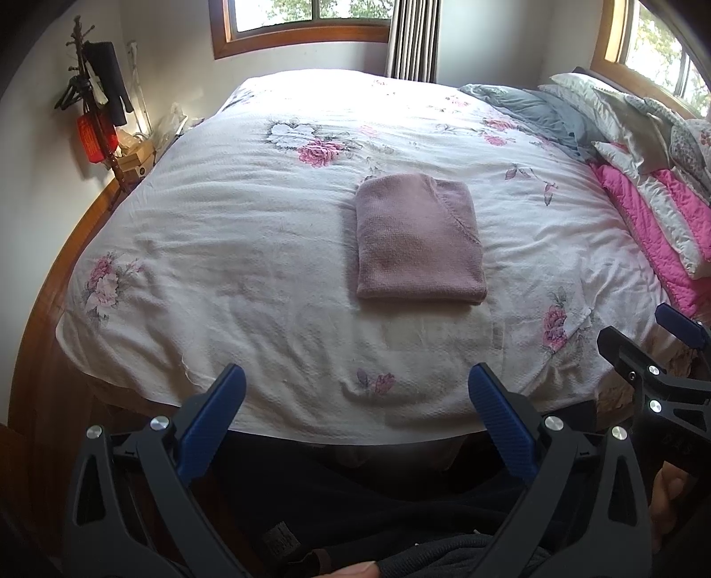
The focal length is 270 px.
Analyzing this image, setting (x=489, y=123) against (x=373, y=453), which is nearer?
(x=373, y=453)

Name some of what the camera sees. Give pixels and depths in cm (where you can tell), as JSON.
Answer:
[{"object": "coat stand", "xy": [91, 104]}, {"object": "bed", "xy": [222, 266], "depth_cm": 40.9}, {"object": "mauve knit garment", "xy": [418, 237], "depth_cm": 42.7}, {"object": "pink quilt", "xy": [645, 222]}, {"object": "grey blanket", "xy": [533, 110], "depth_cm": 88.0}]

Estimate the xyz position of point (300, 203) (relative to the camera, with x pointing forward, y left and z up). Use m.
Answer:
(0.484, 0.108, 0.167)

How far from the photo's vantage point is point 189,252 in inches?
16.22

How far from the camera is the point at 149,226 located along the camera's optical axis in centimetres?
43.4

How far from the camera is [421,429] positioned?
1.253 ft

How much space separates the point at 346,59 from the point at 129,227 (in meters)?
1.977

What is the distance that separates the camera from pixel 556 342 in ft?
1.301

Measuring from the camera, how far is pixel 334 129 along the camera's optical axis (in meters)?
0.661

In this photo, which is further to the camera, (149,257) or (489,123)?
(489,123)

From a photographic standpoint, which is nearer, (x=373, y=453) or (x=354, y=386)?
(x=354, y=386)

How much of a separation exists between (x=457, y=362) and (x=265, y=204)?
17.05 inches

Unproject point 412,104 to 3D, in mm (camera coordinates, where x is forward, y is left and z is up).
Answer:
(899, -219, 764)

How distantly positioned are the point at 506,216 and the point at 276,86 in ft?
3.574

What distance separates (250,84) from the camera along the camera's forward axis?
3.315ft

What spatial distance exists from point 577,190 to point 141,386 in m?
1.168

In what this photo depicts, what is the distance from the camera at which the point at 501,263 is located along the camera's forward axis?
0.458 metres

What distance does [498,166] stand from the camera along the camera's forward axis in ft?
2.066
